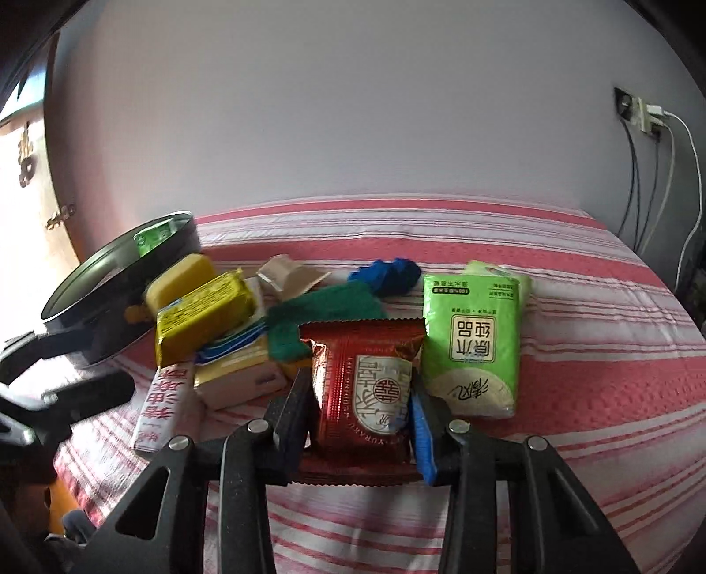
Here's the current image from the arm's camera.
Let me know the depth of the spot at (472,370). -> 5.1 in
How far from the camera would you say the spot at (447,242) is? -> 11.8 in
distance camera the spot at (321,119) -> 16.4 in
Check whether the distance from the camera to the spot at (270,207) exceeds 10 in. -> yes
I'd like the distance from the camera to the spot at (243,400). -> 6.2 in
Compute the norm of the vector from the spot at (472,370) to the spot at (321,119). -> 19.4 in
